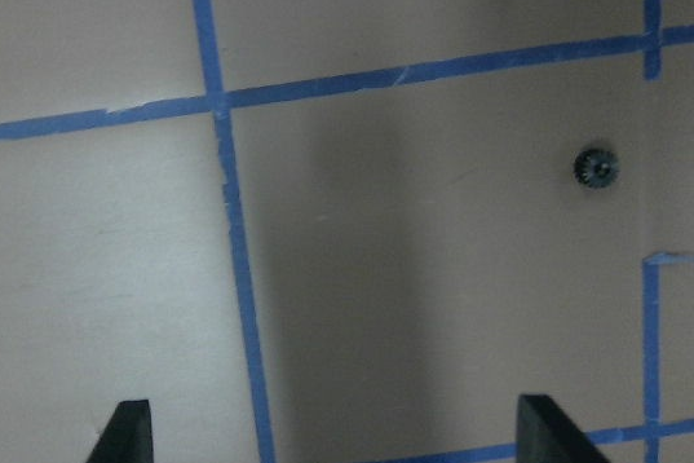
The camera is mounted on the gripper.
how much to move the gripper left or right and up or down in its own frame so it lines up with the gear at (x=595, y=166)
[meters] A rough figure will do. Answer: Right by 0.16 m, up by 0.05 m.
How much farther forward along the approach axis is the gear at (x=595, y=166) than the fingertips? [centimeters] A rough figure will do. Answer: 19 cm.
